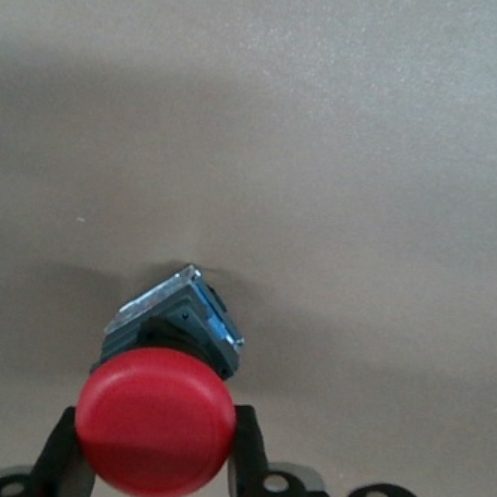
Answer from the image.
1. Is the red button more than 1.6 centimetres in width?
Yes.
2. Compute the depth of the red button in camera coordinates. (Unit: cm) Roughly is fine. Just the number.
13
